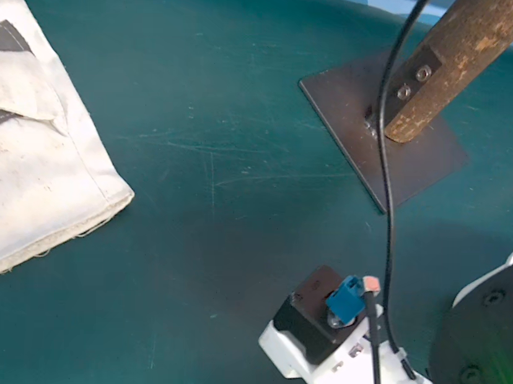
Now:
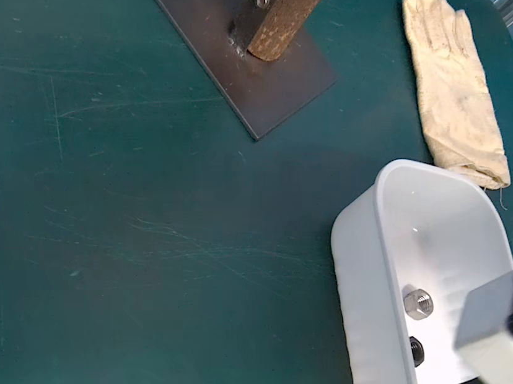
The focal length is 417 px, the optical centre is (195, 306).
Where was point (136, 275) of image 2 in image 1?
[263, 324]
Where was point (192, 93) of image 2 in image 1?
[325, 168]
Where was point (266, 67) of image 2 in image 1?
[398, 148]
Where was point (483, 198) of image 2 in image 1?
out of view
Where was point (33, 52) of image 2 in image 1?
[199, 133]
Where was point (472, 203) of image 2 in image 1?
out of view
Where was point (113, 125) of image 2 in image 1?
[256, 194]
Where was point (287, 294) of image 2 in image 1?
hidden
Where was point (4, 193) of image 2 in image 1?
[166, 245]
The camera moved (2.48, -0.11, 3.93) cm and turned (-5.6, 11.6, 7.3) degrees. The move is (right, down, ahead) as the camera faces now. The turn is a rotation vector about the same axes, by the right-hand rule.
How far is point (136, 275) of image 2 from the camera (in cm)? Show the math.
In image 1: (263, 324)
Lens distortion: small
Corrected for the turn = (263, 324) rotated by (5.6, -11.6, -7.3) degrees = (177, 280)
Disparity in x = 177 − 136 = 41 px
Pixels from centre = 177 − 195 = -18 px
Depth = (focal length × move right − pixels from centre × move ahead) ÷ disparity = (417 × 2.48 − (-18) × 3.93) ÷ 41 = (1034.16 − (-70.74)) ÷ 41 = 1104.9 ÷ 41 = 26.9 cm
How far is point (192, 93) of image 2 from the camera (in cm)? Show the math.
In image 1: (325, 168)
Lens distortion: small, but non-square pixels can throw off triangulation
Depth ≈ 32.3 cm
